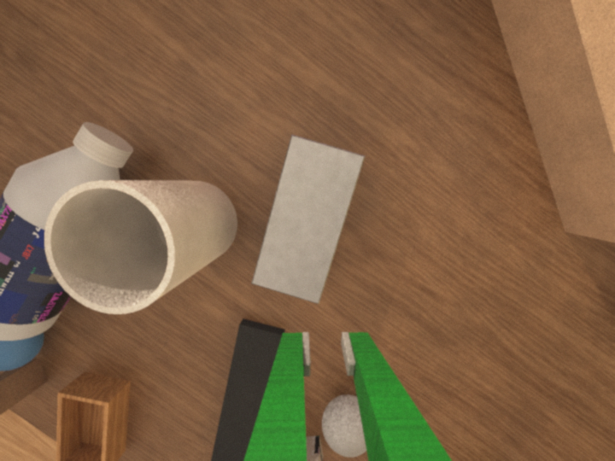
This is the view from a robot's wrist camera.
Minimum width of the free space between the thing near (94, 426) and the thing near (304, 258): 0.16 m
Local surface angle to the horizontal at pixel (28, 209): 4 deg
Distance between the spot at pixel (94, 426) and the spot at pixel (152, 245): 0.18 m
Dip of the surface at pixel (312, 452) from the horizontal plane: 90 deg
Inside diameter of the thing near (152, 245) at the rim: 0.06 m
